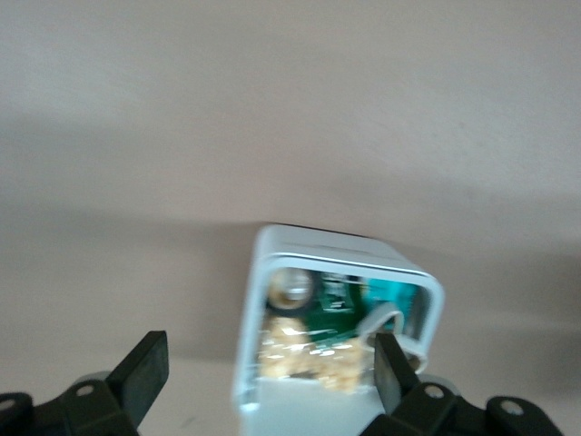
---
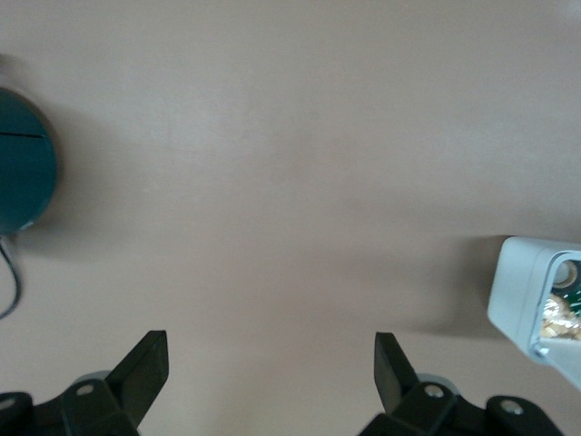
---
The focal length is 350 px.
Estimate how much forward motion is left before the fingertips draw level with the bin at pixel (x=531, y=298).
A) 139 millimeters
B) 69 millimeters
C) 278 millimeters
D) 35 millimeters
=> C
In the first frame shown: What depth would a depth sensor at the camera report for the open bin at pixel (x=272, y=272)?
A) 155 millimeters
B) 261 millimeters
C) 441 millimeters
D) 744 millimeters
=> B
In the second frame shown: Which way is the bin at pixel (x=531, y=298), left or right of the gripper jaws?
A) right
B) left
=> A
